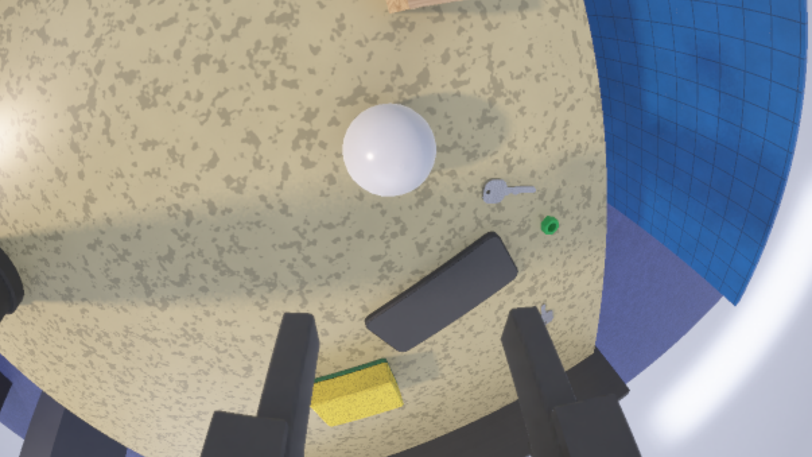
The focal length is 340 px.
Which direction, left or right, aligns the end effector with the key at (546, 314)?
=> Right.
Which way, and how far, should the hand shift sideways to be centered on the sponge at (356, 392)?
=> Left by 1.6 in.
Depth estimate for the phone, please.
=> 12.2 in.
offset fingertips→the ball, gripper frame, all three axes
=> Left by 0.3 in, up by 1.5 in, forward by 3.5 in.
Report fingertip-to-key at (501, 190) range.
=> 7.2 in.
